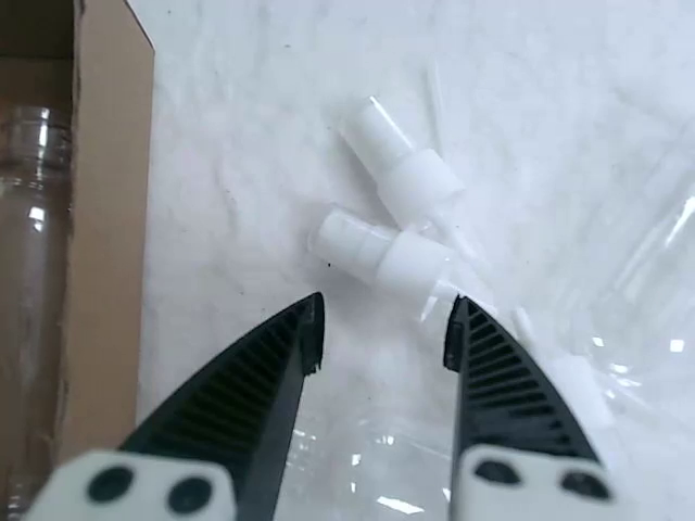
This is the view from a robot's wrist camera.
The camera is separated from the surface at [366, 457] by 16 cm.
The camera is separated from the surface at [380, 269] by 15 cm.
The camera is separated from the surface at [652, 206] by 18 cm.
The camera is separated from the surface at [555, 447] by 9 cm.
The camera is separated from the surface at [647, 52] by 19 cm.
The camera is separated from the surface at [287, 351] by 12 cm.
